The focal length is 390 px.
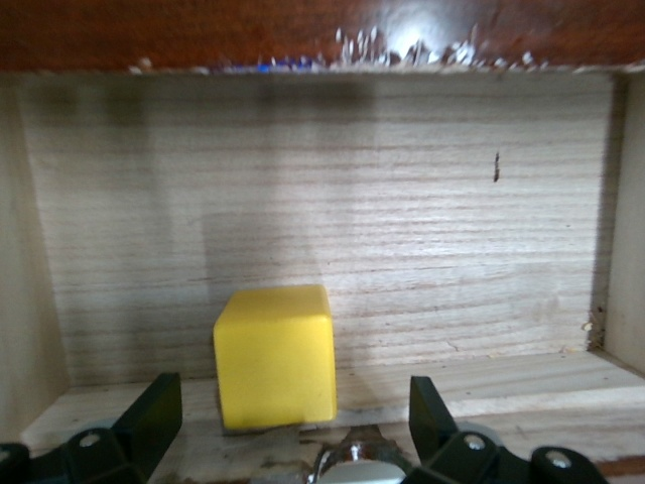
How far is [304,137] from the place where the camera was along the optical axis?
192 mm

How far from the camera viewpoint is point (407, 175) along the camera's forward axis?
19.8 centimetres

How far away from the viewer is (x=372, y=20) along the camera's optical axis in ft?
0.374

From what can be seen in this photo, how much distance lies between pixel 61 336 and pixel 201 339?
70mm

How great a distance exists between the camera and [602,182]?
206 millimetres

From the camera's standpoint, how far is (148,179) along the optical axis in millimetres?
190

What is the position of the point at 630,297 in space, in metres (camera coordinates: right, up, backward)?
(0.161, -0.029, -0.203)

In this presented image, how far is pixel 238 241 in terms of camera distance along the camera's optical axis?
0.196 metres

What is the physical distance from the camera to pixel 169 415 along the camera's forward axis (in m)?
0.139

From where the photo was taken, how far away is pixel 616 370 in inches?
7.89

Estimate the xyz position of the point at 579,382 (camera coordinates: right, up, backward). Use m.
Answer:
(0.126, -0.068, -0.190)

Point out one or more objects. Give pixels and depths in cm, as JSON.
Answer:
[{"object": "yellow block", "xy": [275, 355], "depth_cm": 15.8}]

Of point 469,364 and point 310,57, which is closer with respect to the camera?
point 310,57

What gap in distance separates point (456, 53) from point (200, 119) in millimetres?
122

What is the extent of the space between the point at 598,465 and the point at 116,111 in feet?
0.854

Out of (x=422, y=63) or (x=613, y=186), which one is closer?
(x=422, y=63)

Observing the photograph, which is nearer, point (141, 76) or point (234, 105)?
point (141, 76)
